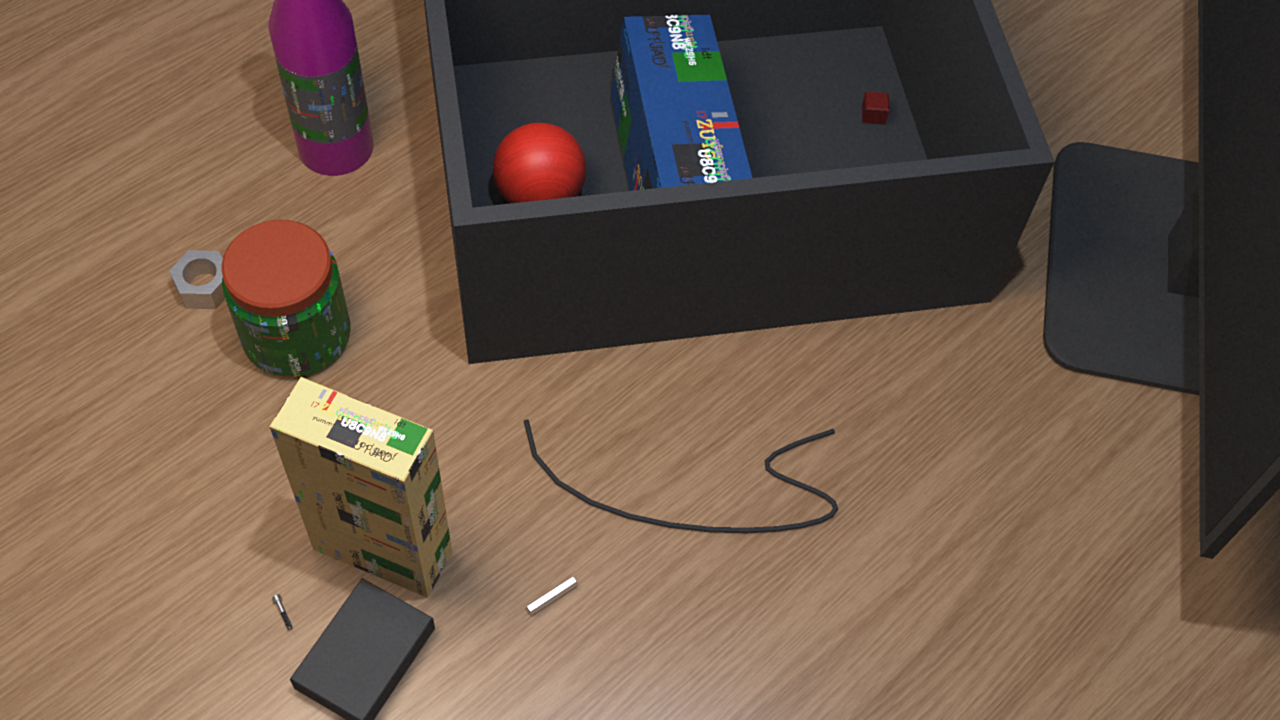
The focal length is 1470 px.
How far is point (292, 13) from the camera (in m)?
1.019
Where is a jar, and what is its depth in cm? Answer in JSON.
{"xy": [285, 298], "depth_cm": 98.3}
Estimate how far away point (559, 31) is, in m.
1.203
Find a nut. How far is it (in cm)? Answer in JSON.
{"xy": [193, 269], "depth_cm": 109.2}
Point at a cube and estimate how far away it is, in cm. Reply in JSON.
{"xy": [875, 107], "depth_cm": 118.9}
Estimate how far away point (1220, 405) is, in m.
0.923
